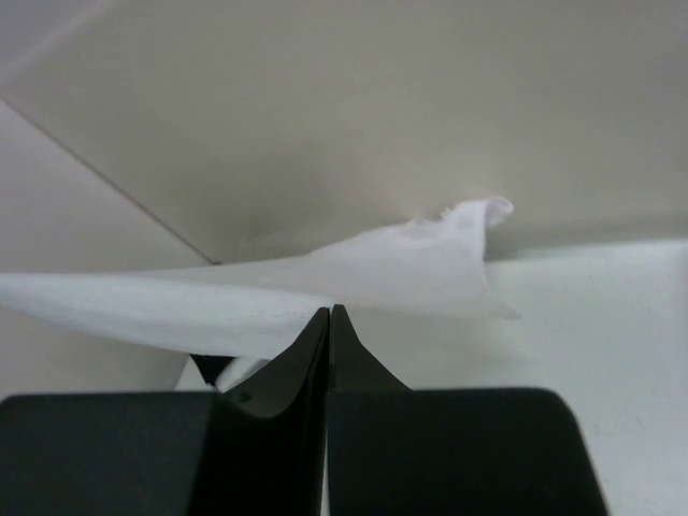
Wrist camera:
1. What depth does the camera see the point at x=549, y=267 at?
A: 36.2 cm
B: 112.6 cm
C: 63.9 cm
C
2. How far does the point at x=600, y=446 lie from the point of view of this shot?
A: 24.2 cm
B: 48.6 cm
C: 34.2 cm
B
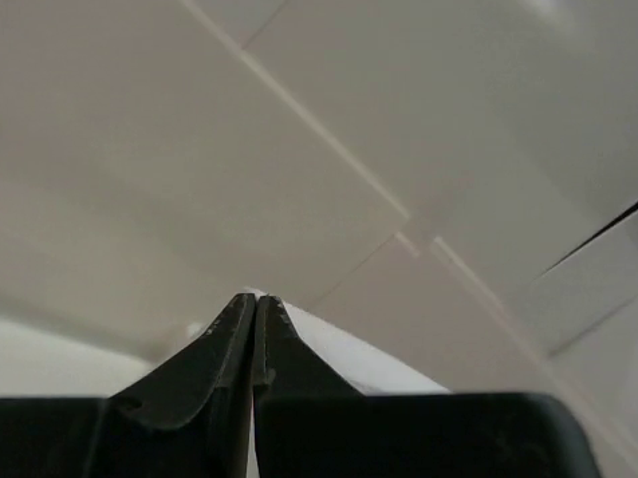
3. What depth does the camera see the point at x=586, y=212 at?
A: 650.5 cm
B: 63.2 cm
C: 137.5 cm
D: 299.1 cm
C
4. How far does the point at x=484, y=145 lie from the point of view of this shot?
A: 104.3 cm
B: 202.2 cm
A
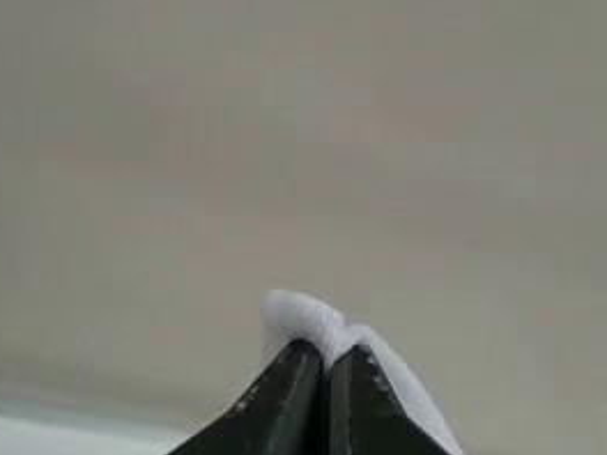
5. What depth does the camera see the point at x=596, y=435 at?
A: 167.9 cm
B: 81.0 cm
B
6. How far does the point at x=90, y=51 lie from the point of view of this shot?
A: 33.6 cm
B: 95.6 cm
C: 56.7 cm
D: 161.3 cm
C
